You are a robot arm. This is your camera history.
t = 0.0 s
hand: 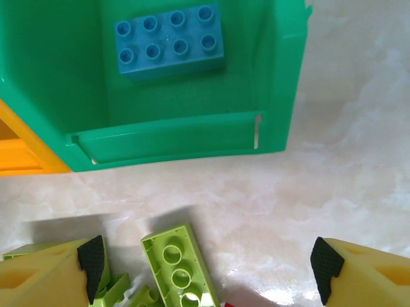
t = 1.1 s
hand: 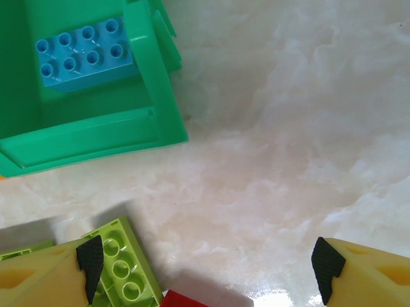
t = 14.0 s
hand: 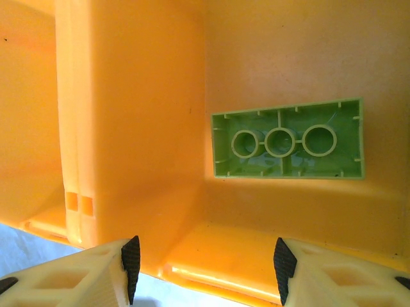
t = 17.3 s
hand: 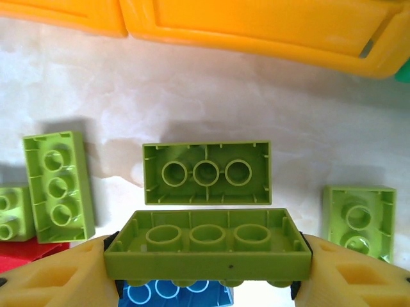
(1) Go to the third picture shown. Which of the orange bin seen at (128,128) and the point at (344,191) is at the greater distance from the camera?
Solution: The point at (344,191).
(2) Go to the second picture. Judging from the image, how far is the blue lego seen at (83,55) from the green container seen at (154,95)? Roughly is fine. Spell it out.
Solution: Seventy-seven millimetres.
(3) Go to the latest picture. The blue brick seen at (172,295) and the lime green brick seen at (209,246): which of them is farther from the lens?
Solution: The blue brick.
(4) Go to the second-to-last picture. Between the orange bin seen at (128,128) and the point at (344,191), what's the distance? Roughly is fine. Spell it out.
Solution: One hundred one millimetres.
